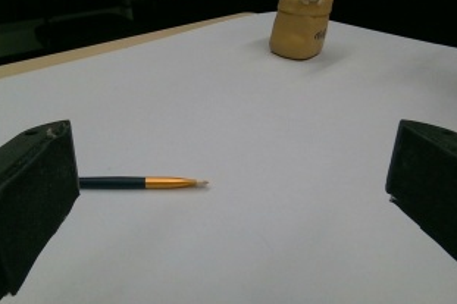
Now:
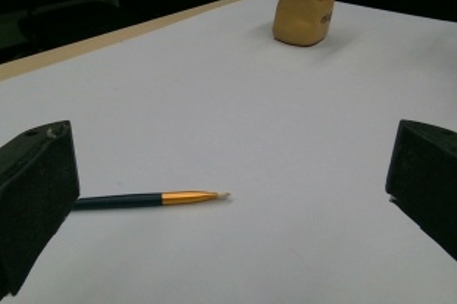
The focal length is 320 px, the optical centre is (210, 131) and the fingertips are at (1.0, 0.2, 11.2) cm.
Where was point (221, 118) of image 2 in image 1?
[210, 118]
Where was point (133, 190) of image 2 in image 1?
[119, 173]
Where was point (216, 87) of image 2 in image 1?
[210, 91]
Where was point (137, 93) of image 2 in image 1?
[135, 92]
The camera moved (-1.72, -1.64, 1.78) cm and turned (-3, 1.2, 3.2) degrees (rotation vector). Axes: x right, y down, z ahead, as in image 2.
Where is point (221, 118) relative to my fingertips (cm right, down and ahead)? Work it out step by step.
In image 1: (210, 118)
Lens distortion: small
Without the rotation = (210, 118) rotated by (3, -1.2, -3.2) degrees = (202, 101)
Shift in x = 202 − 221 = -19 px
Pixels from centre = 202 − 210 = -8 px
Depth = (focal length × move right − pixels from centre × move ahead) ÷ shift = (320 × (-1.72) − (-8) × 1.78) ÷ (-19) = (-550.4 − (-14.24)) ÷ (-19) = -536.16 ÷ (-19) = 28.2 cm
Right of the camera = (x − centre x) × depth ÷ focal length = (221 − 210) × 28.2 ÷ 320 = 1.0 cm
Down from the camera = (y − centre y) × depth ÷ focal length = (118 − 131) × 28.2 ÷ 320 = -1.1 cm
From the fingertips = (right, down, depth) − fingertips = (1.0, -1.1, 28.2) − (1.0, 0.2, 11.2) = (0.0, -1.3, 17.0) cm
Is that point where the fingertips would close? no
